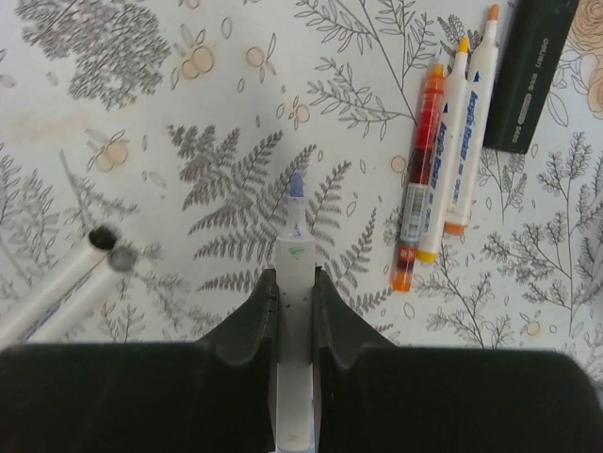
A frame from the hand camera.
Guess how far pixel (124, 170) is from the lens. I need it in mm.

177 millimetres

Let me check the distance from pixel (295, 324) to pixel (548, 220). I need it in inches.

6.7 inches

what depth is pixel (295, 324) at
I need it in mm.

125 millimetres

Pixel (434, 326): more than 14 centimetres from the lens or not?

yes

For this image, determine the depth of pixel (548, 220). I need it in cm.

20.9 centimetres

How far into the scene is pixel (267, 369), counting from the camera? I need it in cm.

6.9 centimetres

